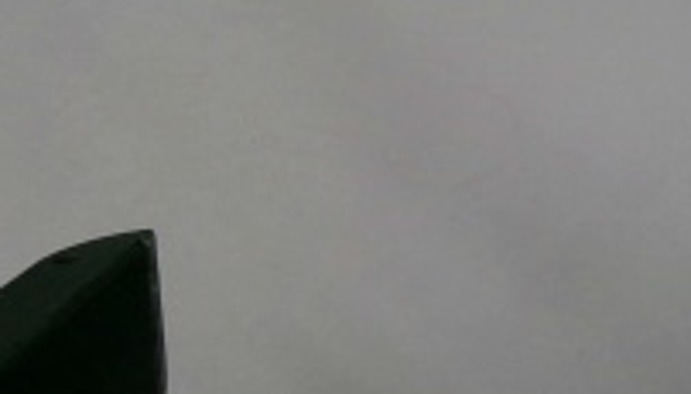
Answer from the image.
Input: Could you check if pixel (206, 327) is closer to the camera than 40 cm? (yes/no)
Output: Yes
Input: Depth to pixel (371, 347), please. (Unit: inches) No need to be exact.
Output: Roughly 7 in
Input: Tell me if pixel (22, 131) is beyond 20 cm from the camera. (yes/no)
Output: Yes
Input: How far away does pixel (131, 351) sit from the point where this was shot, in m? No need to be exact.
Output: Roughly 0.09 m
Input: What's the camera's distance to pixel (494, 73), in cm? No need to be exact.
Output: Roughly 22 cm
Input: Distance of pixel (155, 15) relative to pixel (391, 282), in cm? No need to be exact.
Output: Roughly 16 cm
